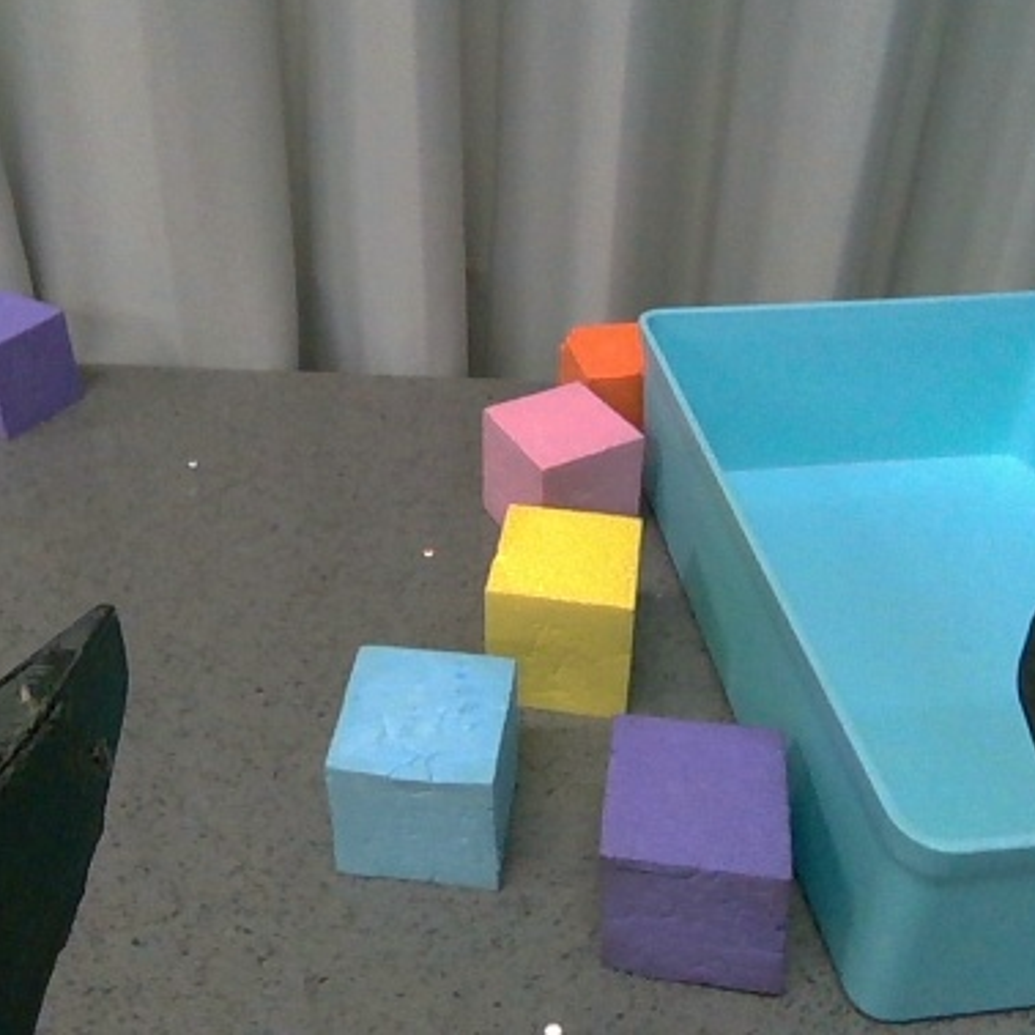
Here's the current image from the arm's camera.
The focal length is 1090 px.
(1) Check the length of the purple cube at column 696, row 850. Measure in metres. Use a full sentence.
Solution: Measured along its longest side, the purple cube at column 696, row 850 is about 0.081 metres.
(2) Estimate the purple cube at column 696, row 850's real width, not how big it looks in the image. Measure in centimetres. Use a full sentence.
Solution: The true width of the purple cube at column 696, row 850 is 5.7 centimetres.
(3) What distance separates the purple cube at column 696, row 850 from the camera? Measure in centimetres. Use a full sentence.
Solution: Along the camera's viewing axis, the purple cube at column 696, row 850 is 33.1 centimetres out.
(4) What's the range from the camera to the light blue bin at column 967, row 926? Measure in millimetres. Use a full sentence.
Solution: The estimated depth of the light blue bin at column 967, row 926 from the camera is 309 millimetres.
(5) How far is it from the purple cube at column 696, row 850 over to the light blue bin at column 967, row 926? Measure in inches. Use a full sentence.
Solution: The direct distance between the purple cube at column 696, row 850 and the light blue bin at column 967, row 926 works out to 3.1 inches.
